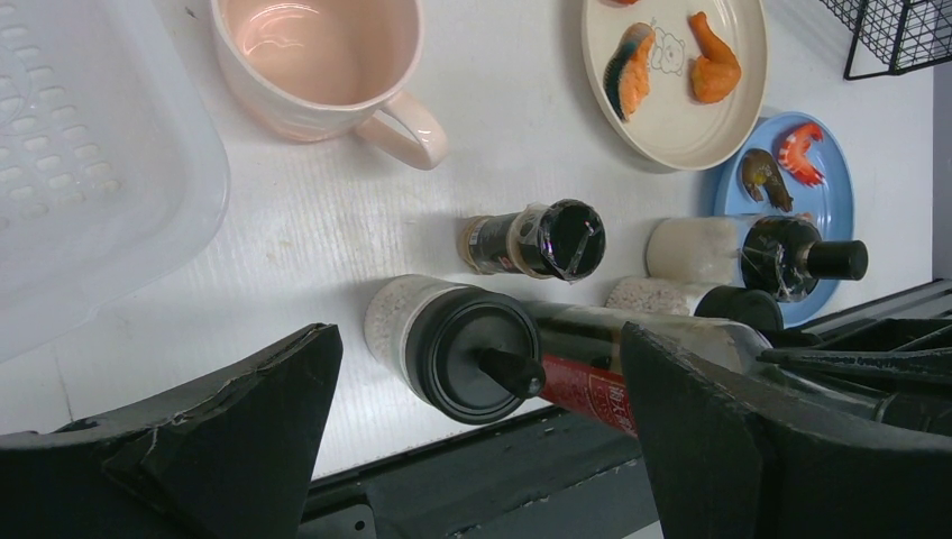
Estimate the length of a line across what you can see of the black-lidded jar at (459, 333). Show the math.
Physical span ≈ 5.6 cm
Edge pixels: (437, 408), (473, 286)
Span in pixels = √((473 − 437)² + (408 − 286)²) = 127 px
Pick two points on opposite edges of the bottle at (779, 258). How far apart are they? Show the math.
Physical span ≈ 14.7 cm
Edge pixels: (647, 252), (867, 262)
Span in pixels = √((867 − 647)² + (262 − 252)²) = 220 px
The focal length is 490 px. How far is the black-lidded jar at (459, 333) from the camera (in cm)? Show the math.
Depth = focal length × physical span / span in pixels = 490 × 5.6 / 127 = 21.6 cm
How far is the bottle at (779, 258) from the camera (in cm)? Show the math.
Depth = focal length × physical span / span in pixels = 490 × 14.7 / 220 = 32.7 cm
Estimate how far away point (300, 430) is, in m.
0.12
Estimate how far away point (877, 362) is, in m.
0.17
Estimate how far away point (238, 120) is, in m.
0.27
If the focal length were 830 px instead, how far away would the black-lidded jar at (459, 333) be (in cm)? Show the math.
Depth = focal length × physical span / span in pixels = 830 × 5.6 / 127 = 36.6 cm
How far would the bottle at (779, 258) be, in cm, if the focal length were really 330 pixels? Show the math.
Depth = focal length × physical span / span in pixels = 330 × 14.7 / 220 = 22.1 cm
